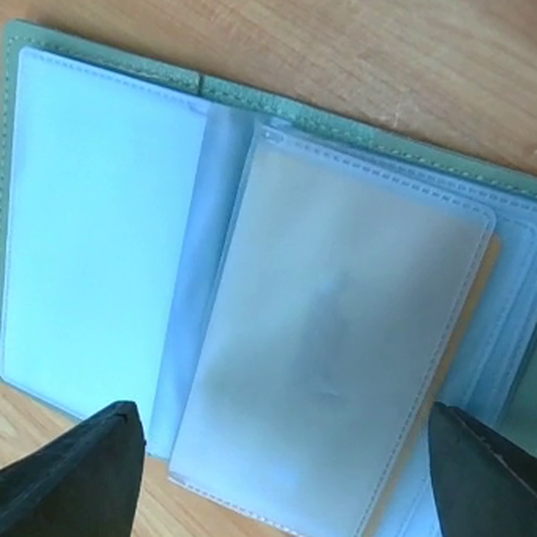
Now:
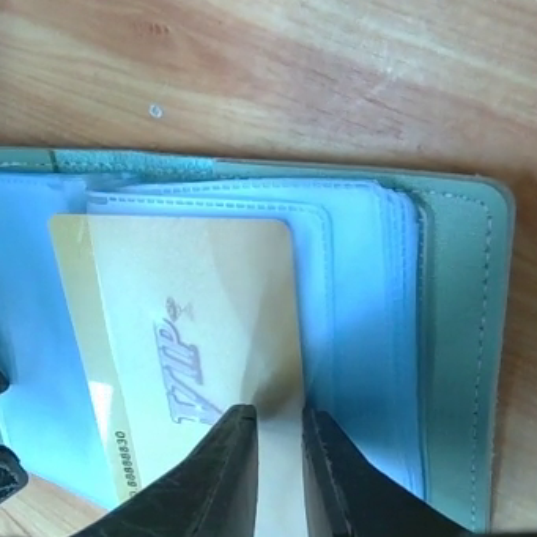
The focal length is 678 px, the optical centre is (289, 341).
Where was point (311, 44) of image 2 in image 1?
out of view
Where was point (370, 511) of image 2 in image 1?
on the gripper
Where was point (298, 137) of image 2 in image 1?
out of view
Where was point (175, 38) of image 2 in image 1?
out of view
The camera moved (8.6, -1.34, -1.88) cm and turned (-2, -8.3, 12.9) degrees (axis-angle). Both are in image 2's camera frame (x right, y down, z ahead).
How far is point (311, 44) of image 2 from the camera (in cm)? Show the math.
Same point in image 1: out of view, so can't triangulate
Depth ≈ 12.0 cm
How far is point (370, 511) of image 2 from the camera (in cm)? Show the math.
Same point in image 1: it moves with the camera, so can't triangulate
Depth ≈ 8.6 cm
